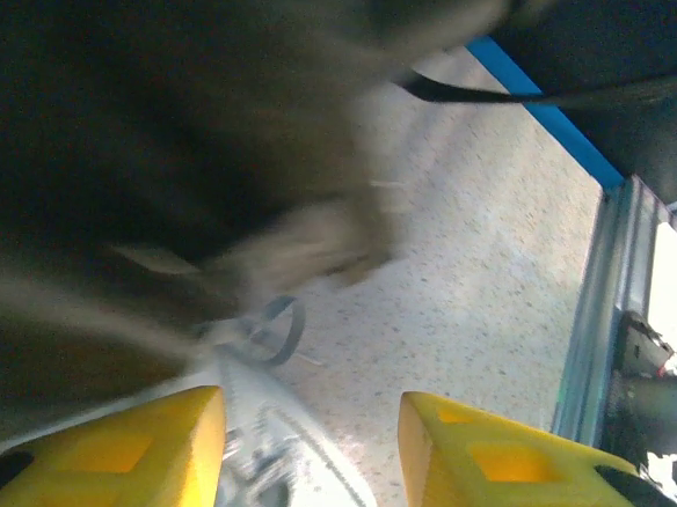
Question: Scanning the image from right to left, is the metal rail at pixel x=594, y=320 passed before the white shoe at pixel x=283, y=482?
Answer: Yes.

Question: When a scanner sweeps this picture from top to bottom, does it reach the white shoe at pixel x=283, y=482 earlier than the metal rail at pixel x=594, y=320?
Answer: No.

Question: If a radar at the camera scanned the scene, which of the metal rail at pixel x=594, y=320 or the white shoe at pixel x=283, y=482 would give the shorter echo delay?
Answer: The white shoe.

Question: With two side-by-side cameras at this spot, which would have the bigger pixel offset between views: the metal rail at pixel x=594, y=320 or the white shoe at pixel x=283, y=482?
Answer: The white shoe.

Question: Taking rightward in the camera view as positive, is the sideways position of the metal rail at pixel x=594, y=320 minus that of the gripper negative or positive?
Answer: Positive.

